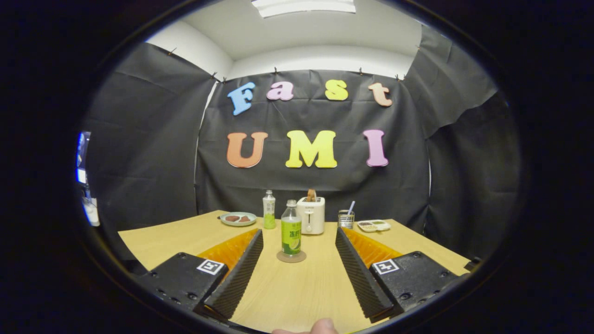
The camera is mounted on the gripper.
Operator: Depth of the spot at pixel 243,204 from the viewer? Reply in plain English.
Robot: The camera sees the spot at pixel 243,204 at a depth of 96.0cm.
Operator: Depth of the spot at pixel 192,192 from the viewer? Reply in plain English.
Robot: The camera sees the spot at pixel 192,192 at a depth of 94.5cm.
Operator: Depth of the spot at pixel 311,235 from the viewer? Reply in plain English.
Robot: The camera sees the spot at pixel 311,235 at a depth of 60.3cm.
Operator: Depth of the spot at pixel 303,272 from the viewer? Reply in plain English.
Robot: The camera sees the spot at pixel 303,272 at a depth of 31.3cm.
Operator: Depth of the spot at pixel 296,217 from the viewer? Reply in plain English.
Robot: The camera sees the spot at pixel 296,217 at a depth of 41.7cm.
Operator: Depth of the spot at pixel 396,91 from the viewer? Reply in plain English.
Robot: The camera sees the spot at pixel 396,91 at a depth of 92.8cm.
